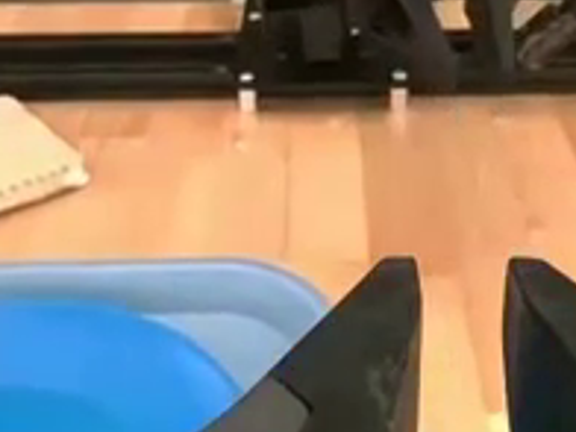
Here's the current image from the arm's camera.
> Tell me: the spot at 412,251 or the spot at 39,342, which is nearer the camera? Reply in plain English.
The nearer one is the spot at 39,342.
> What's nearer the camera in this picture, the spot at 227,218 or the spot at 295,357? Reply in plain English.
the spot at 295,357
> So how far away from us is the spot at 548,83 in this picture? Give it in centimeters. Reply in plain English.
Estimated at 69.0 cm.
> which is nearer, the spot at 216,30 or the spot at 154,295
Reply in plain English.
The spot at 154,295 is closer.
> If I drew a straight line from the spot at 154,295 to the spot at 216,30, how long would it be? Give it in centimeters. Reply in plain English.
roughly 32.7 cm
